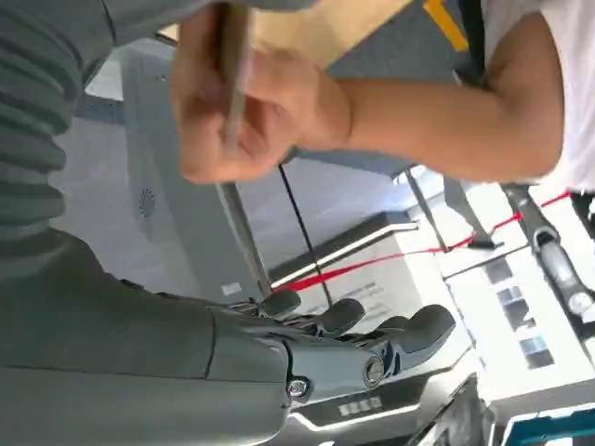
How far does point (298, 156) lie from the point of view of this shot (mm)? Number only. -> 2794
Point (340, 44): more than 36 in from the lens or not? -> nope
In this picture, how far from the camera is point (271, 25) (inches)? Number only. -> 16.3
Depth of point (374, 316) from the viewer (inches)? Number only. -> 217.0
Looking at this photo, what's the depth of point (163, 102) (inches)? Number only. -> 54.6
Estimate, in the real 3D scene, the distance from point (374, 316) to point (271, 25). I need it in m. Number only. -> 5.427
